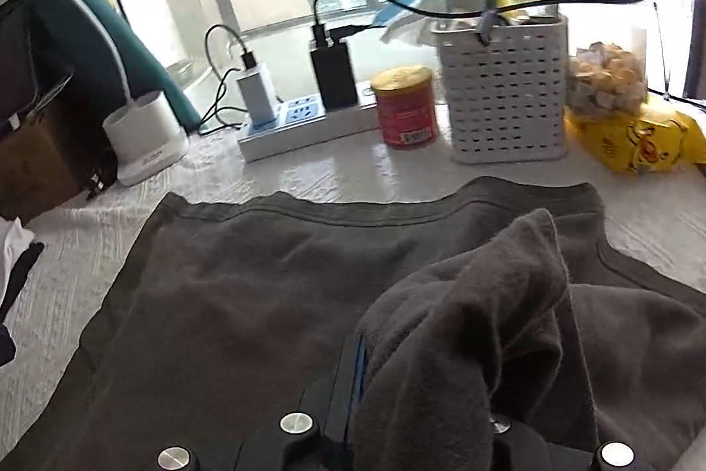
Question: What's the z-distance of the red can at (402, 92) from the camera?
(a) 0.325m
(b) 0.558m
Answer: (a) 0.325m

Question: Say the depth of the yellow bag at (654, 139).
(a) 0.168m
(b) 0.252m
Answer: (b) 0.252m

Question: What gripper opening do I need for the red can at (402, 92)?
(a) 0.080m
(b) 0.050m
(c) 0.031m
(d) 0.127m
Answer: (b) 0.050m

